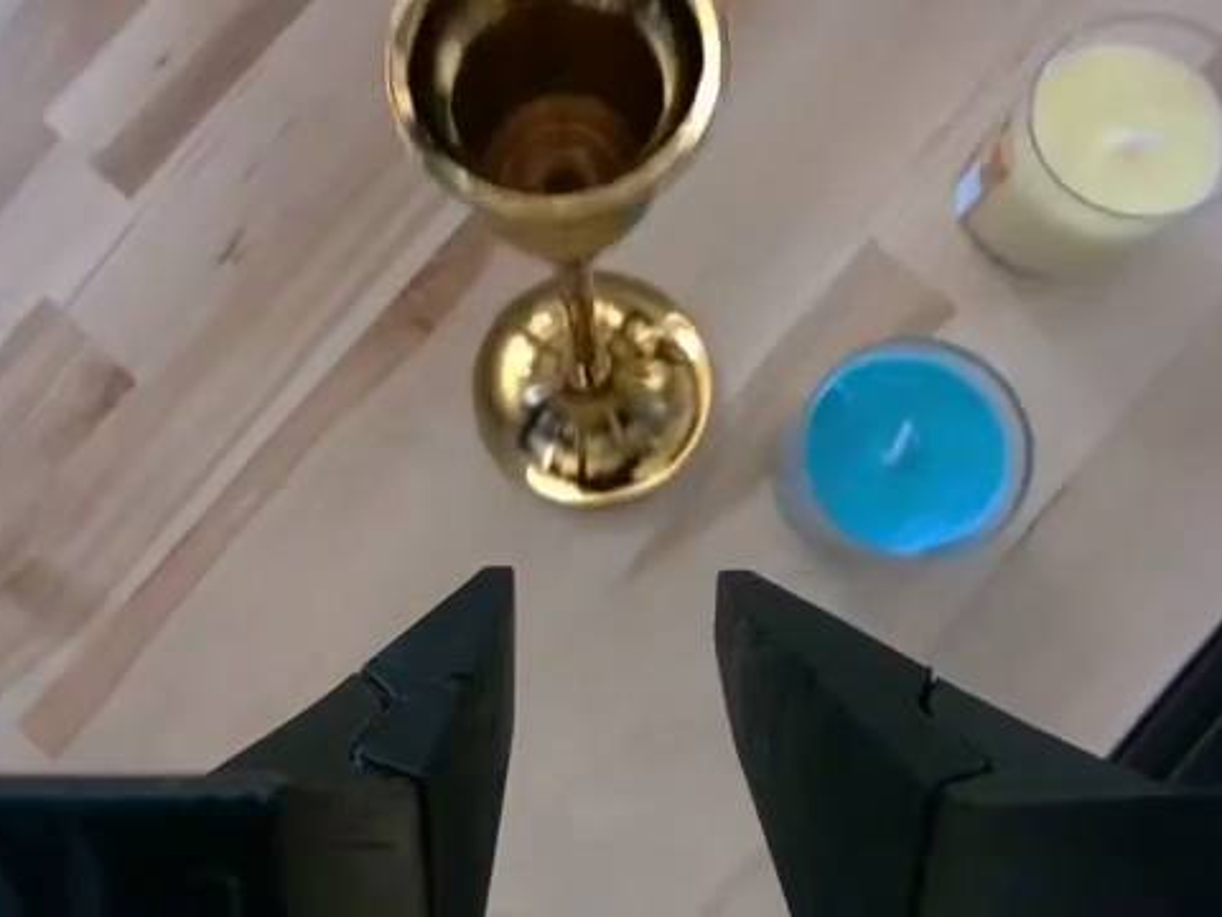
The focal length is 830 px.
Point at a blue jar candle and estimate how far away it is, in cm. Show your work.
Location: (902, 469)
Edge pixels: (802, 414), (1027, 486)
Apparent size = √((1027 − 802)² + (486 − 414)²) = 236 px
Actual size ≈ 5.3 cm
Distance from the camera = focal length × actual size / apparent size = 830 × 5.3 / 236 = 18.6 cm
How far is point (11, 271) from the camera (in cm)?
26.0
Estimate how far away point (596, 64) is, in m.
0.091
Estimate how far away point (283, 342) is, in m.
0.249
